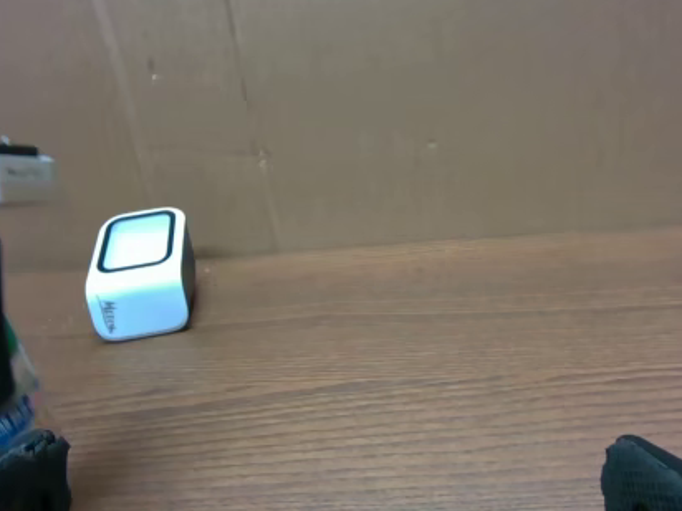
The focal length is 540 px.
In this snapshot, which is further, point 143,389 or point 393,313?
point 393,313

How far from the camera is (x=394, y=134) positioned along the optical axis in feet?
1.908

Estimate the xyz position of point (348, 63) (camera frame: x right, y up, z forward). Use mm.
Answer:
(8, 198, 557)

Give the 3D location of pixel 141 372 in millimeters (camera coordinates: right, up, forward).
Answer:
(-170, -101, 460)

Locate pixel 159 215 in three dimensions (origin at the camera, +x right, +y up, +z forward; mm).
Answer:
(-188, 41, 563)

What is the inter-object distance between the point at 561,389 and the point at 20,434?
1.078 ft

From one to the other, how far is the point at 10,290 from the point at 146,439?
39.9cm

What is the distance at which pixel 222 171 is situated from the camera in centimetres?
62.5

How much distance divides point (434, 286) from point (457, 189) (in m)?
0.131

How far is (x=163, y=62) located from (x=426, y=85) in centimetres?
28.2

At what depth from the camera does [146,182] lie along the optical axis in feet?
2.110

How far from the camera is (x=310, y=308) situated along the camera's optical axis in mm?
524

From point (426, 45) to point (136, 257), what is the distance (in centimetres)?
35.4

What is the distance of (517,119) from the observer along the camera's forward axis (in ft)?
1.833

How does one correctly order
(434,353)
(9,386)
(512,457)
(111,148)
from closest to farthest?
(9,386) < (512,457) < (434,353) < (111,148)

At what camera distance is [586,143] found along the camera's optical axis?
22.03 inches

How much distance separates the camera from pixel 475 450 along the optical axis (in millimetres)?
331

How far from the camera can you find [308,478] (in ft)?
1.078

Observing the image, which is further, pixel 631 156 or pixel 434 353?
pixel 631 156

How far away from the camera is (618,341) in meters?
0.411

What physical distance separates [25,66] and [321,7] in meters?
0.341

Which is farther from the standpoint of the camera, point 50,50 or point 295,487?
point 50,50

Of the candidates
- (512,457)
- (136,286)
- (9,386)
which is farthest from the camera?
(136,286)
